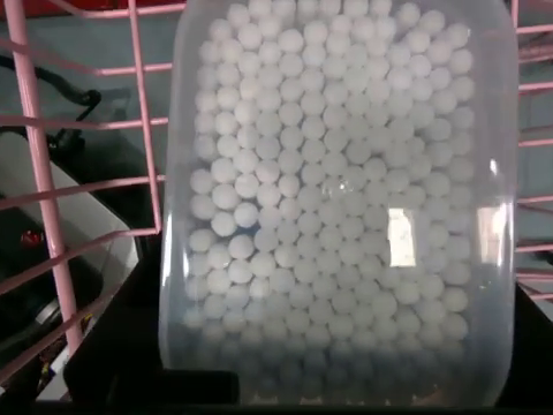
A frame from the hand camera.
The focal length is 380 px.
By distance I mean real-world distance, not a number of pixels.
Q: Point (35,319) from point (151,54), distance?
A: ~518 millimeters.
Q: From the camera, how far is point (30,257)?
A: ~590 millimeters.
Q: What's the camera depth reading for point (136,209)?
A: ~685 millimeters.
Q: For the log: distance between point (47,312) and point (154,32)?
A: ~540 millimeters.
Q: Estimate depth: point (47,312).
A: ~595 millimeters.
